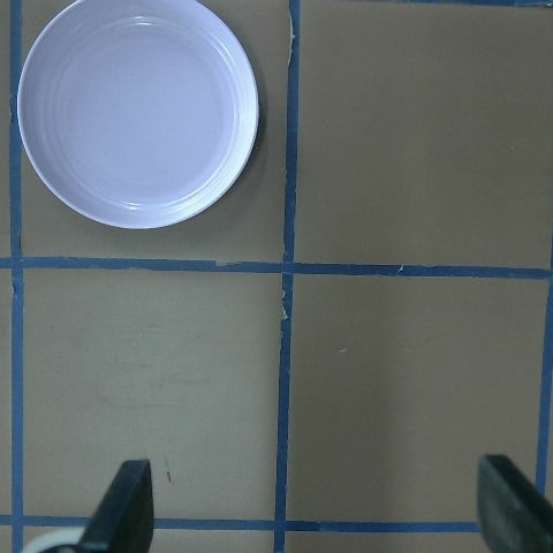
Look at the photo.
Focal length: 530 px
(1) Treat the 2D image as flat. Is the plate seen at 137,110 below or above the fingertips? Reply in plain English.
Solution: The plate seen at 137,110 appears above the fingertips in the 2D image.
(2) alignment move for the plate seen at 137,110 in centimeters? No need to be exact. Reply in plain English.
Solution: That's 13 cm to the left and 17 cm up.
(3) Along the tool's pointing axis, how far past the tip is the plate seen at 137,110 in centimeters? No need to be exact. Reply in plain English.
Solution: Around 33 cm forward.
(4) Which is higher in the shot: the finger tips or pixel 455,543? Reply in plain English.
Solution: The finger tips are higher in the shot.
